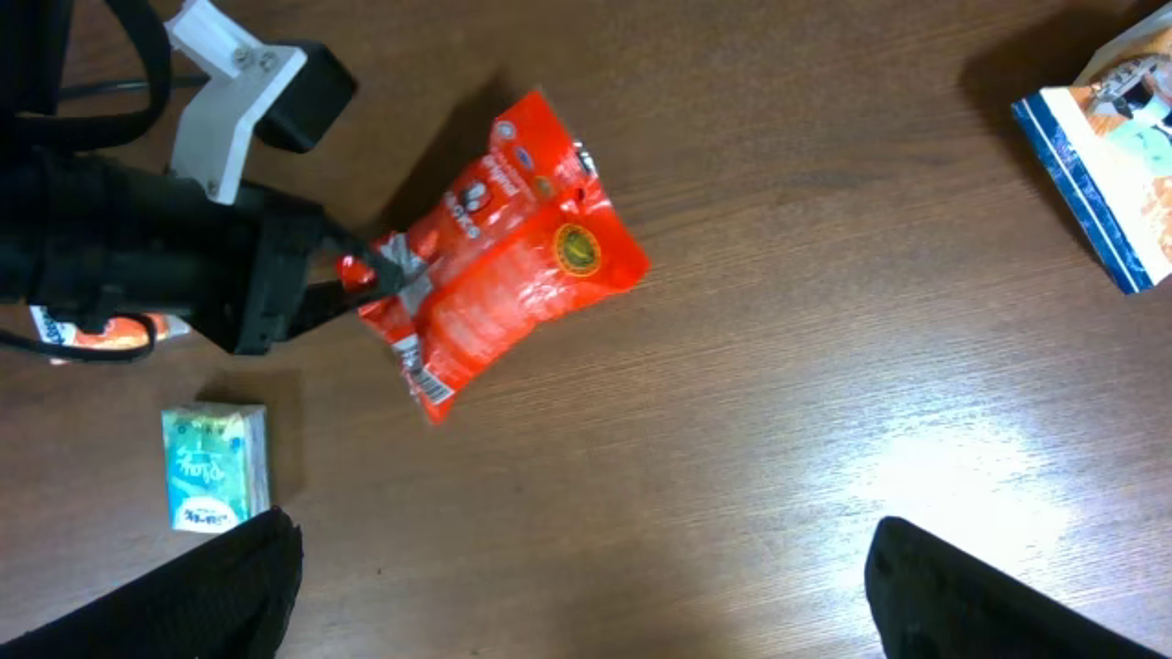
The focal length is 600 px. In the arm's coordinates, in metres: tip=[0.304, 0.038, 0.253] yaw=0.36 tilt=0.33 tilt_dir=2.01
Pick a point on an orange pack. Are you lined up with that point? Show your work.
Orange pack: pixel (522, 249)
Spot straight below the gripper: (595, 342)
Gap right in the image ~ -0.038 m
Gap up in the image ~ 0.054 m
Image right, in the arm's axes = (cos(yaw), sin(yaw)) = (cos(0.36), sin(0.36)) = (0.936, 0.352)
Image up, in the arm's axes = (-sin(yaw), cos(yaw)) = (-0.352, 0.936)
Move = gap right * image right + gap up * image up = -0.038 * (0.936, 0.352) + 0.054 * (-0.352, 0.936) = (-0.055, 0.037) m
New position = tip + move = (0.304, 0.038) + (-0.055, 0.037) = (0.249, 0.075) m
Length of the move = sqrt((-0.055)**2 + 0.037**2) = 0.066 m
Lined up (within 0.02 m)? 0.066 >= 0.02, so no
